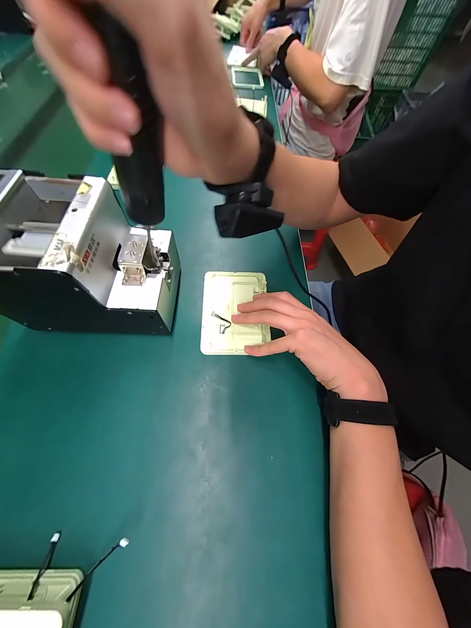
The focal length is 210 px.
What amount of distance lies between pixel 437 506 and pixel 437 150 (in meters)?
0.650

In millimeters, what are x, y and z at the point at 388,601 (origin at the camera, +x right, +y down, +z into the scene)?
(110, 207, 150)

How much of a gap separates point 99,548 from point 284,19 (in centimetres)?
147.0

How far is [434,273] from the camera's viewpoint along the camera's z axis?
0.255 m

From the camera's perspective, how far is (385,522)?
171mm

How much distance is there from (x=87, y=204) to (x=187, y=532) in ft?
1.124

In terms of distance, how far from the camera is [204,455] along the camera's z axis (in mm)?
240

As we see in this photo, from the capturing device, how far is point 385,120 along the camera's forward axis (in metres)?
1.655

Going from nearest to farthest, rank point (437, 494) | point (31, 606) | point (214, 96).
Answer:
point (214, 96)
point (31, 606)
point (437, 494)

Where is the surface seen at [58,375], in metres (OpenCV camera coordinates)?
(-0.238, 0.083, 0.281)

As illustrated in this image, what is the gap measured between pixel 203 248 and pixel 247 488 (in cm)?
35.0

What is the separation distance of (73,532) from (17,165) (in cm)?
74.0

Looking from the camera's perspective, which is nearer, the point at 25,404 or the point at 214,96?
the point at 214,96

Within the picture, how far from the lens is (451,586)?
15.3cm

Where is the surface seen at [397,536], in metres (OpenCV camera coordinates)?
(0.129, 0.177, 0.166)

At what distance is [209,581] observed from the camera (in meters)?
0.202

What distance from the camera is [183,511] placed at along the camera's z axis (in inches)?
8.62

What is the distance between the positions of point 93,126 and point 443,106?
30.2cm

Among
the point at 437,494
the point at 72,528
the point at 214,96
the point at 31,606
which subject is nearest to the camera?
the point at 214,96

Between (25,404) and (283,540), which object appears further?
(25,404)

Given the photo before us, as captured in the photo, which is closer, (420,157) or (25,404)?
(420,157)

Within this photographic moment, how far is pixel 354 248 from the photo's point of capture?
978 millimetres

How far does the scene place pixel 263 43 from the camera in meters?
0.627
